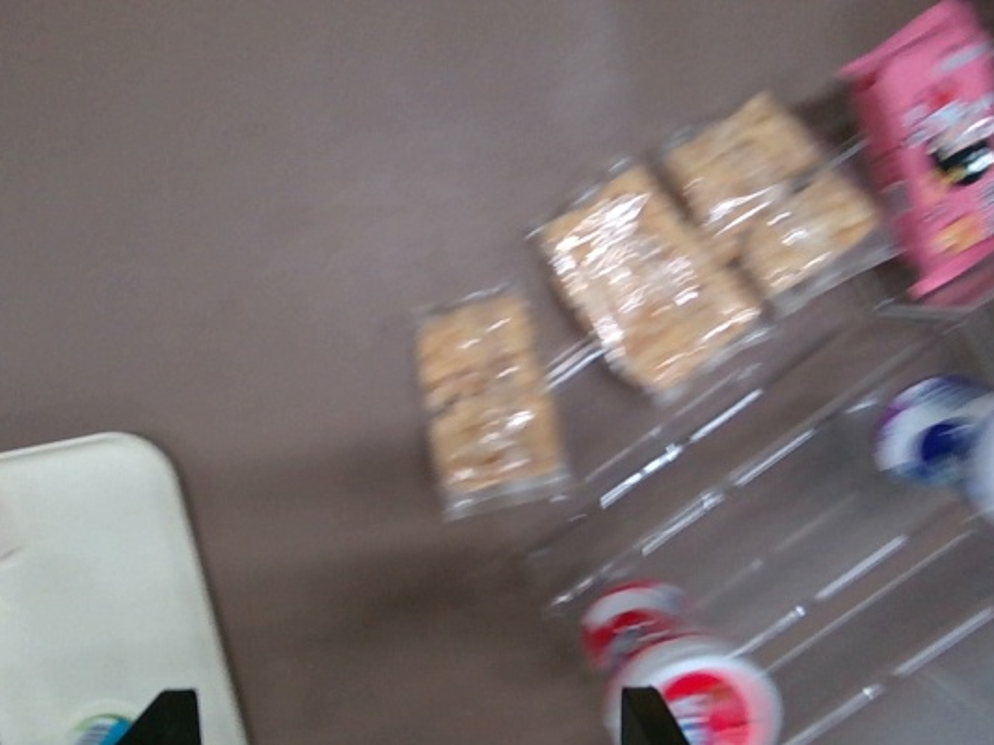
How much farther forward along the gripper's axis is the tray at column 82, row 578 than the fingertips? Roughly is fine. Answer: around 256 mm
